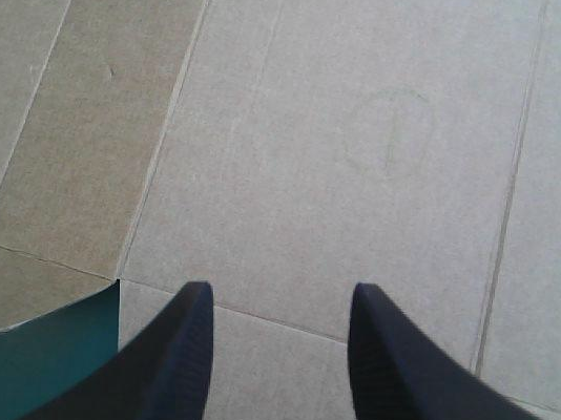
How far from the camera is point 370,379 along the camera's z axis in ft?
0.34

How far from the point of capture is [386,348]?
9.2cm

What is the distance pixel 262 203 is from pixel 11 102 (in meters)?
0.17

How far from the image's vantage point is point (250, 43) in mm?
301

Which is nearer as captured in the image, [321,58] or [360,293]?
[360,293]

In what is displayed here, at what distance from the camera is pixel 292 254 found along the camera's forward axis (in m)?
0.28

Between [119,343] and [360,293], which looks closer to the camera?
[360,293]

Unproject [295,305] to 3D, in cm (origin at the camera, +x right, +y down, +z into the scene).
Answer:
(0.8, 4.9, 27.0)

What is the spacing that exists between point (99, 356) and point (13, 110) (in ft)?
0.51

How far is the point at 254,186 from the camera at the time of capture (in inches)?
11.18

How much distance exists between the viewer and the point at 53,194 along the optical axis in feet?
0.98

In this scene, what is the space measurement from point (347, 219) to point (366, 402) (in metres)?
0.17

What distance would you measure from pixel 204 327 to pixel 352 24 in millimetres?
235

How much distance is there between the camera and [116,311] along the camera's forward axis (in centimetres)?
27.8

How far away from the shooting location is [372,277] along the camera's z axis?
0.27m

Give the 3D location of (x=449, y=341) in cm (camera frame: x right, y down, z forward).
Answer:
(8.2, 6.4, 25.8)

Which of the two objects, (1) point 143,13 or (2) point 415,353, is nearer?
(2) point 415,353
